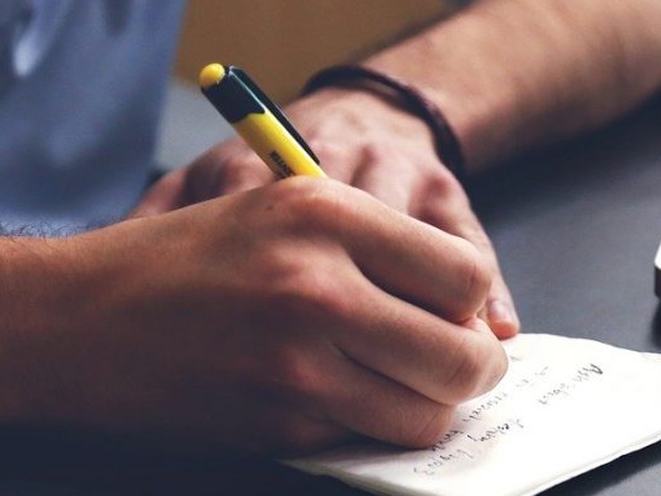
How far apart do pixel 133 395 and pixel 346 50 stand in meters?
1.61

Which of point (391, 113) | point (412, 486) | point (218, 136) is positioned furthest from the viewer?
point (218, 136)

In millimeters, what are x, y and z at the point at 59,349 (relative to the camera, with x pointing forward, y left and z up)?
(443, 88, -33)

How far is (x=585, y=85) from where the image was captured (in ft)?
2.51

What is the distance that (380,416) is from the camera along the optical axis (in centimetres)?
43

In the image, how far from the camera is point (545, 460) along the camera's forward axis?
422 mm

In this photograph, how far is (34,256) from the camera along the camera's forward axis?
458 mm

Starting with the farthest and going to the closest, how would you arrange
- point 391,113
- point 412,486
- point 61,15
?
point 61,15, point 391,113, point 412,486

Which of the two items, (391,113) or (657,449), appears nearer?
(657,449)

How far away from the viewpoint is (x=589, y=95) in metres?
0.77

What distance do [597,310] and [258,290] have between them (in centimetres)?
19

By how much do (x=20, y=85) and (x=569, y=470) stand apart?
53 cm

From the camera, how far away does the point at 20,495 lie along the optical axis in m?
0.43

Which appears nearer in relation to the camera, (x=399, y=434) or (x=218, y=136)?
(x=399, y=434)

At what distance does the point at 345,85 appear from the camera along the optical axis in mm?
720

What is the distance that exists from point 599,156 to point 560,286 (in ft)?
0.61

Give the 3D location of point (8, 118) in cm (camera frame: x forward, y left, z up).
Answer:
(84, 20, 8)

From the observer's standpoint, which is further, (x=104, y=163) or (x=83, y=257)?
(x=104, y=163)

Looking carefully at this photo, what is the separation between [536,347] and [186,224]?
0.48ft

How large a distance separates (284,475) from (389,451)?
0.11 ft

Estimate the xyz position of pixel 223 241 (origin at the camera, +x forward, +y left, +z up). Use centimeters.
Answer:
(43, 3, 0)

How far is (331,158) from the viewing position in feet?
2.08

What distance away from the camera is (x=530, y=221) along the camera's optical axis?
65cm
